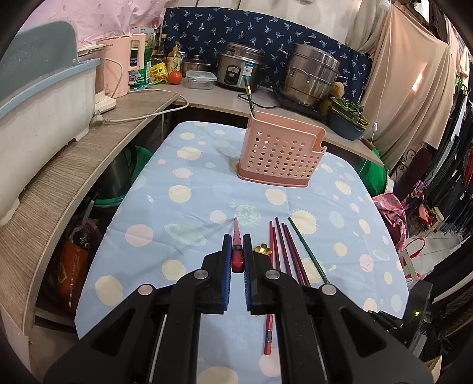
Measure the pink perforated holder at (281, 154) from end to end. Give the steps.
Physical size ≈ 15.9 cm
Edges: (274, 185), (290, 118)
Apparent size = √((290 − 274)² + (185 − 118)²) = 69 px
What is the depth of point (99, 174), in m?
0.257
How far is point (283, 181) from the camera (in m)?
0.422
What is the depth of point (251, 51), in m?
0.708
